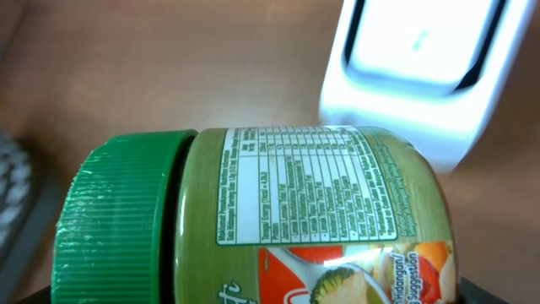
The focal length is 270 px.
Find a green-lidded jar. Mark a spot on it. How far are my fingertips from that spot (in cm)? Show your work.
Where the fingertips would meet: at (266, 252), depth ≈ 9.5 cm
Green-lidded jar: at (274, 214), depth ≈ 6.4 cm
Ahead = object depth - fingertip depth = 6.4 - 9.5 = -3.1 cm
Right of the fingertips ≈ 0.2 cm
Down from the fingertips ≈ -2.0 cm
Total distance = √(ahead² + right² + down²) = √((-3.1)² + 0.2² + (-2.0)²) = 3.7 cm
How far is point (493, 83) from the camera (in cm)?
13.3
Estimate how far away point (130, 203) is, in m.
0.066
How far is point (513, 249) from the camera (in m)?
0.164
